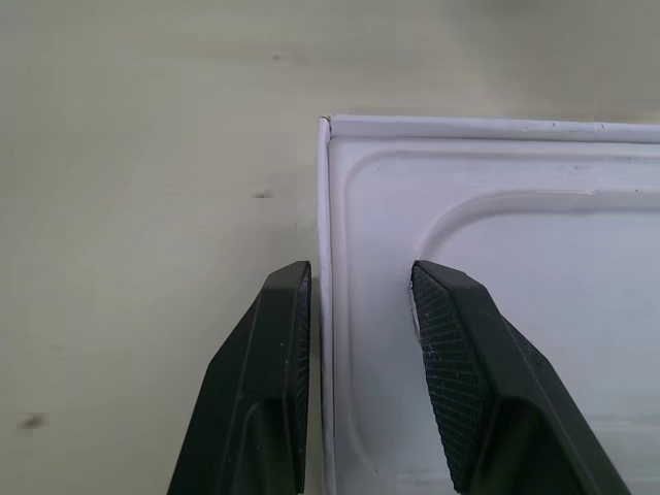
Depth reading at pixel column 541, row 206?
0.115 m

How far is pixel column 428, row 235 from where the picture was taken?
0.109 m

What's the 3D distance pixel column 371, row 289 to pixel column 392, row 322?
0.009 m

